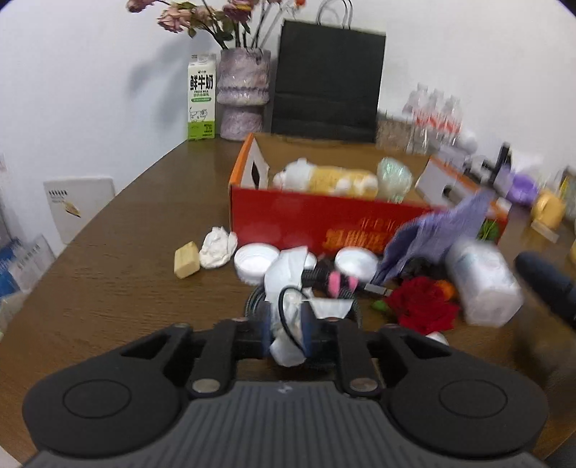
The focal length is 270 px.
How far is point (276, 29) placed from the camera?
555 millimetres

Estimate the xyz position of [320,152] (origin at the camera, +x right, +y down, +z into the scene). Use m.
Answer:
(0.059, -0.147, 0.428)

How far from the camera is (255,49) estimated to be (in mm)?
504

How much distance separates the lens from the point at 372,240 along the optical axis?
0.833 feet

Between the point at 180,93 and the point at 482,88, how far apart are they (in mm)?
960

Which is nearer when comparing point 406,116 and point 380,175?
point 380,175

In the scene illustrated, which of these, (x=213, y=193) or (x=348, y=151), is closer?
(x=213, y=193)

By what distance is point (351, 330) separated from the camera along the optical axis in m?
0.093

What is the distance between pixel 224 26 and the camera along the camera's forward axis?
0.471m

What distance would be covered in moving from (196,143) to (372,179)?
0.466 meters

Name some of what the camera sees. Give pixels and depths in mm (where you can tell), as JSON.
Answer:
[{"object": "white tissue", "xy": [284, 277]}, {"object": "coiled black cable", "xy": [317, 277]}, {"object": "crumpled tissue", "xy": [218, 246], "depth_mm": 237}, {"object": "red cardboard box", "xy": [310, 219], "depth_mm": 237}, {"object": "beige block", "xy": [186, 259], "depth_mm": 227}, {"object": "yellow plush toy", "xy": [331, 179], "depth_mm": 304}]

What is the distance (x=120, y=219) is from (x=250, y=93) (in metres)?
0.436

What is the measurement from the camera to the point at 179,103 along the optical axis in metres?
0.678

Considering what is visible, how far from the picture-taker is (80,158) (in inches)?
29.77

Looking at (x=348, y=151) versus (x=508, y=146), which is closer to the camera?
(x=348, y=151)

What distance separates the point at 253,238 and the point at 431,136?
0.641 m

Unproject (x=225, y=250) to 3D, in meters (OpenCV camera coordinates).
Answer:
(-0.054, 0.009, 0.239)

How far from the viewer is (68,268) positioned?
0.217 metres
